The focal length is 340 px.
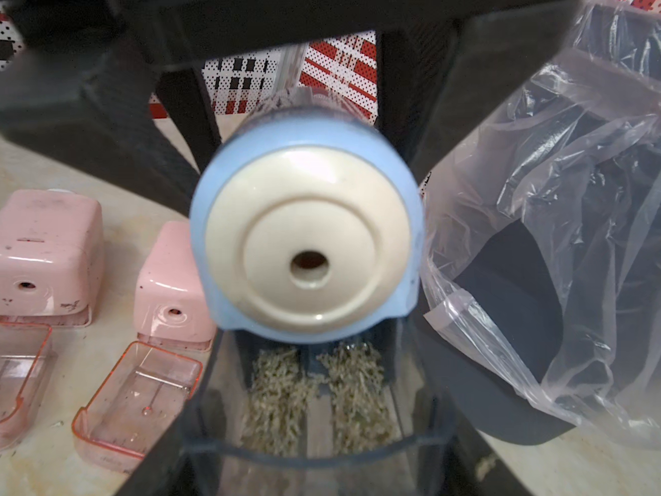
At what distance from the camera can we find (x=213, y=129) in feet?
0.372

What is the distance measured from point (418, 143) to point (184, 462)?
0.079 meters

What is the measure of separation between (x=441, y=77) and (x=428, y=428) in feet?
0.228

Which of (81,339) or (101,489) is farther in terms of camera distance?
(81,339)

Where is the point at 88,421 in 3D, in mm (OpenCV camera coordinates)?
(-151, 100, 211)

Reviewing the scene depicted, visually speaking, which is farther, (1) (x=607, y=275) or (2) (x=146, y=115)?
(1) (x=607, y=275)

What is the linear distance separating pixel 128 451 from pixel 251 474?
0.183m

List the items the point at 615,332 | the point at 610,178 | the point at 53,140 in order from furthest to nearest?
the point at 615,332, the point at 610,178, the point at 53,140

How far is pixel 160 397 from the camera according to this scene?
0.784 feet

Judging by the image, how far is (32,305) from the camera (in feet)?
0.677

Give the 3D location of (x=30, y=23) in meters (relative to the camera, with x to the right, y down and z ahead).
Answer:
(-0.058, -0.040, 0.059)

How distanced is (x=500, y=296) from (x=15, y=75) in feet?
0.897

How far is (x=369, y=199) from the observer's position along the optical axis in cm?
6.9

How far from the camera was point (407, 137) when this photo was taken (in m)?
0.081

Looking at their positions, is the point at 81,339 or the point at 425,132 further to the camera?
the point at 81,339

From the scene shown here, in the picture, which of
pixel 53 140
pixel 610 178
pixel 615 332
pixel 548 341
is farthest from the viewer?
pixel 548 341

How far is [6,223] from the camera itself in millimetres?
196

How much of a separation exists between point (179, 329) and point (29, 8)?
0.661 ft

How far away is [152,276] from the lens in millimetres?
211

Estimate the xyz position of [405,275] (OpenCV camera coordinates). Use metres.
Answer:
(0.018, 0.006, 0.084)

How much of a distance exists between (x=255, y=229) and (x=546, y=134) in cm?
20.4

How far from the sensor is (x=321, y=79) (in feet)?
2.221

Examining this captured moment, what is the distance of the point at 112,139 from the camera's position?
6.0 centimetres
